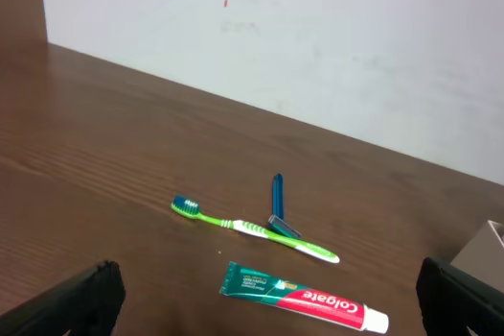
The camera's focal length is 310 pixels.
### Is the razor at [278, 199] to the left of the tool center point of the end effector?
no

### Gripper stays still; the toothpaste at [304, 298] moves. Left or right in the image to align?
left

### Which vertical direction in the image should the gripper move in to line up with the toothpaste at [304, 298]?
down

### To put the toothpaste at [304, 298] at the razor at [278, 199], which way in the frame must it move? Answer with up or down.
up

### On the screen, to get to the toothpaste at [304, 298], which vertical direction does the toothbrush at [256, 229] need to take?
down

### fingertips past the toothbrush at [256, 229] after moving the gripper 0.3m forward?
yes

